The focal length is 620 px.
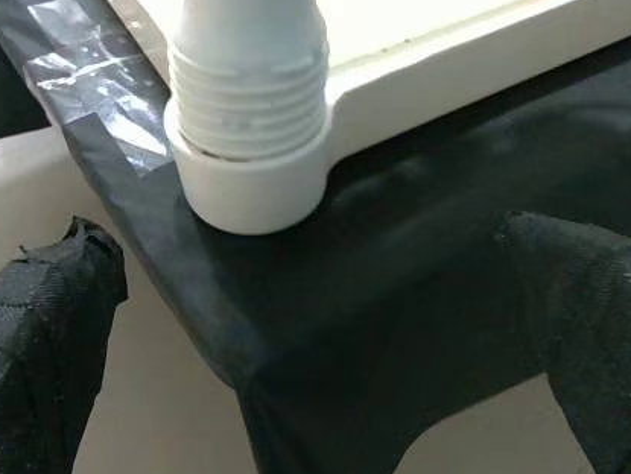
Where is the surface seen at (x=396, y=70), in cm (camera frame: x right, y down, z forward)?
(2.9, -5.9, 21.9)

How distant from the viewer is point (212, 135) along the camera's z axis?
18.9 centimetres

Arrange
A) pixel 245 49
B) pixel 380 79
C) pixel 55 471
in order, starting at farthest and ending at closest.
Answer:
pixel 380 79
pixel 245 49
pixel 55 471

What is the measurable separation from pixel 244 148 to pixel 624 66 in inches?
7.36

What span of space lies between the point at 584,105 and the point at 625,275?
20.5 cm

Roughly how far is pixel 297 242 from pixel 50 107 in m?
0.141

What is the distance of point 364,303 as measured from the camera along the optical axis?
205 mm

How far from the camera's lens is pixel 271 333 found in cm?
19.6

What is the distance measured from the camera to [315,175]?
0.686 feet

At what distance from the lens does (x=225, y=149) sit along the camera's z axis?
191 mm

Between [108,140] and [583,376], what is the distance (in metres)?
0.217

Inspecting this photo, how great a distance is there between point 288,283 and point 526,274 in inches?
4.42

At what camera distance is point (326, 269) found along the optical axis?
8.22 inches

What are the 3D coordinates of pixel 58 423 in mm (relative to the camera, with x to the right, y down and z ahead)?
(-32, 23, 79)

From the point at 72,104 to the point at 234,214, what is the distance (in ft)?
0.385

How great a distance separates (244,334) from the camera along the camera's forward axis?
19.5cm

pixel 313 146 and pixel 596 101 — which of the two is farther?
pixel 596 101

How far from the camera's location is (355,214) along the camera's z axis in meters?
0.222

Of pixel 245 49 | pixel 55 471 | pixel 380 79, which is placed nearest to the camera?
pixel 55 471

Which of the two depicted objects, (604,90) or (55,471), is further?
(604,90)

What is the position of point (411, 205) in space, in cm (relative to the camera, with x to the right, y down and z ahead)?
(3.4, -1.1, 22.5)

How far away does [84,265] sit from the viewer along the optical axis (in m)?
0.089
